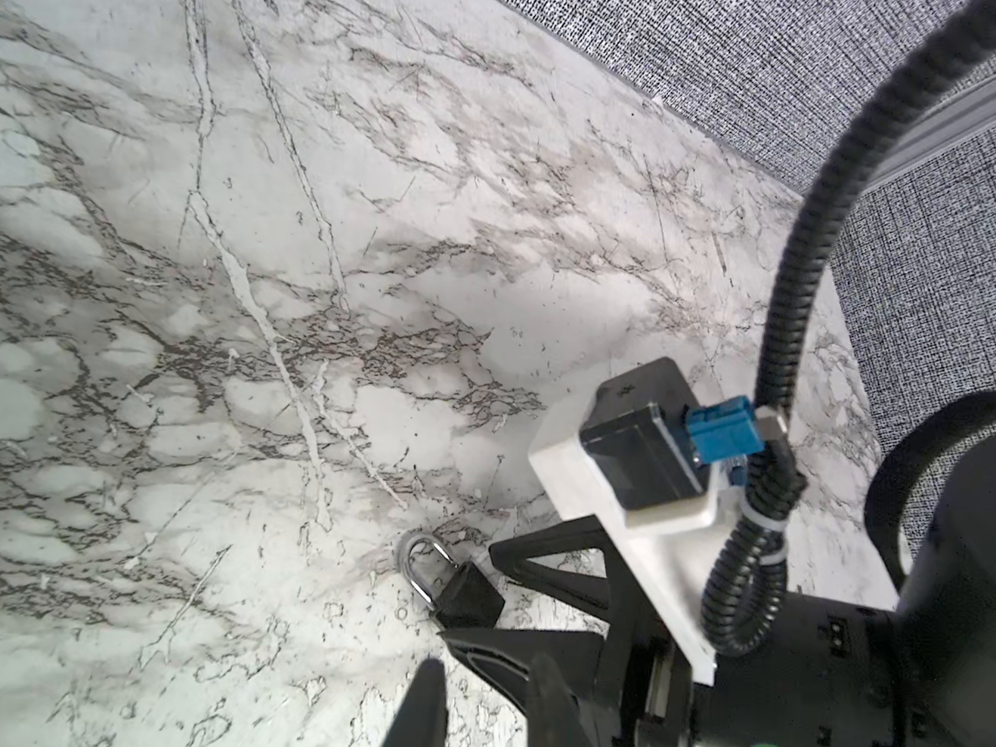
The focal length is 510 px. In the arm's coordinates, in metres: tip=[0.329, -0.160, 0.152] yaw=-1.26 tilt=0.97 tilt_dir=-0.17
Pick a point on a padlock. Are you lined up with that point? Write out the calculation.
Padlock: pixel (470, 603)
Where the gripper would land if lowered vertically: (275, 640)
Gap right in the image ≈ 0.085 m
Gap up in the image ≈ 0.013 m
Image right, in the arm's axes = (cos(yaw), sin(yaw)) = (cos(-1.26), sin(-1.26)) = (0.306, -0.952)
Image up, in the arm's axes = (-sin(yaw), cos(yaw)) = (0.952, 0.306)
Move = gap right × image right + gap up × image up = 0.085 × (0.306, -0.952) + 0.013 × (0.952, 0.306) = (0.038, -0.077) m
New position = tip + move = (0.329, -0.160) + (0.038, -0.077) = (0.367, -0.237) m
Distance to move = √(0.038² + (-0.077)²) = 0.086 m
Lined up (within 0.02 m)? 0.086 ≥ 0.02, so no
